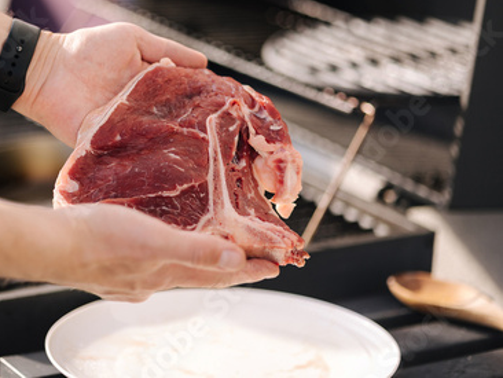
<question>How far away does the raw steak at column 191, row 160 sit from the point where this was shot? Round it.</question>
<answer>41 inches</answer>
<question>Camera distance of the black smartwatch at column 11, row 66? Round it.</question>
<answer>44 inches</answer>
